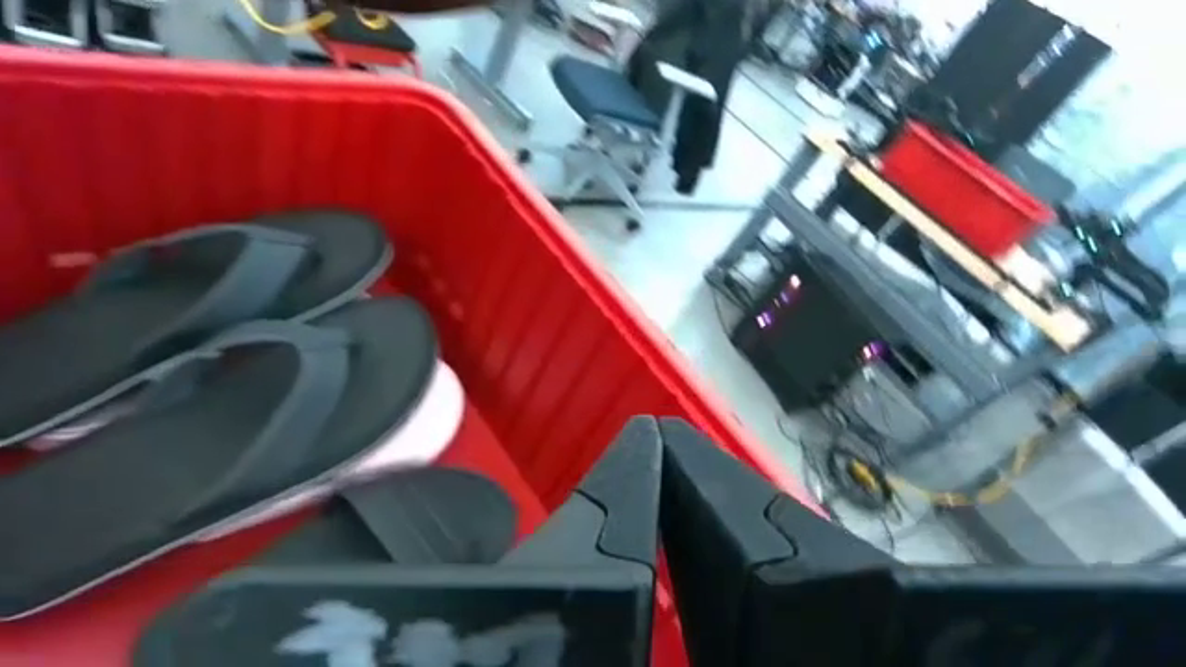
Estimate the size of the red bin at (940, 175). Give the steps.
Physical size ≈ 58.9 cm
Edge pixels: (892, 142), (1024, 238)
Size in the image = √((1024 − 892)² + (238 − 142)²) = 163 px
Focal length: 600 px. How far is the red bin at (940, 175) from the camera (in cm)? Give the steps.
Distance from the camera = focal length × physical size ÷ size in the image = 600 × 58.9 ÷ 163 = 216.8 cm
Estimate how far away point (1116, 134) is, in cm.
342.2
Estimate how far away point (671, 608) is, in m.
0.414
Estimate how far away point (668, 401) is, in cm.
37.5
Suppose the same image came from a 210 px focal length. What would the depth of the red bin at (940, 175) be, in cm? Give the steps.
Distance from the camera = focal length × physical size ÷ size in the image = 210 × 58.9 ÷ 163 = 75.9 cm
